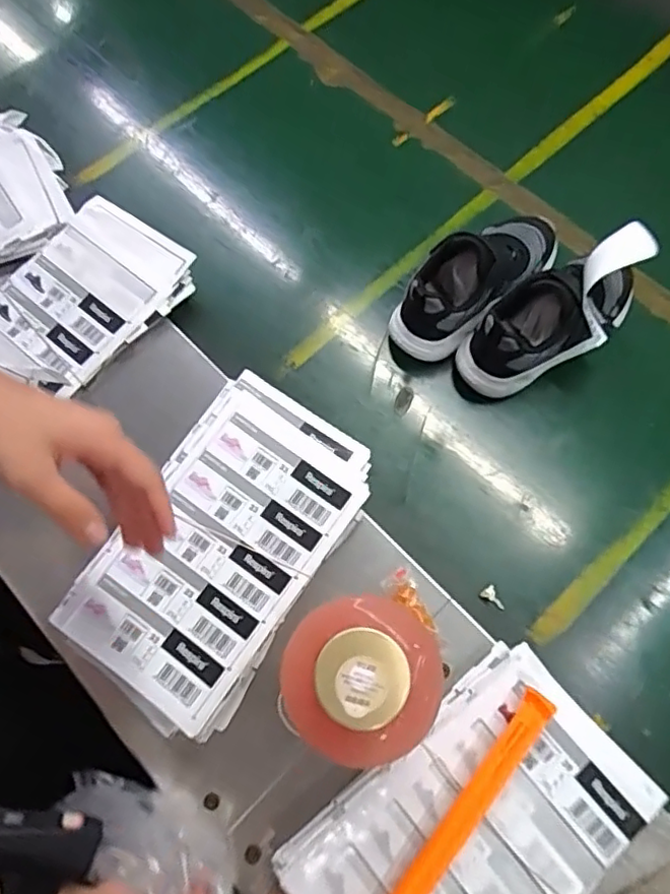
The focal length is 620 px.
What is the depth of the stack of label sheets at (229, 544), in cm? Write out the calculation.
Opposite edges: (312, 414), (125, 693)
Physical size across the line of sight ≈ 28.9 cm
Size in pixels = sqrt((312 - 125)^2 + (693 - 414)^2) = 336 px
Depth = focal length * physical size / size in pixels = 620 * 28.9 / 336 = 53.3 cm
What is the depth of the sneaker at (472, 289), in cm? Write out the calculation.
Opposite edges: (396, 347), (543, 218)
Physical size across the line of sight ≈ 19.3 cm
Size in pixels = sqrt((543 - 396)^2 + (347 - 218)^2) = 196 px
Depth = focal length * physical size / size in pixels = 620 * 19.3 / 196 = 61.1 cm
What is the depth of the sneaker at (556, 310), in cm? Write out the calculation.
Opposite edges: (454, 365), (659, 250)
Physical size across the line of sight ≈ 22.2 cm
Size in pixels = sqrt((659 - 454)^2 + (365 - 250)^2) = 235 px
Depth = focal length * physical size / size in pixels = 620 * 22.2 / 235 = 58.6 cm
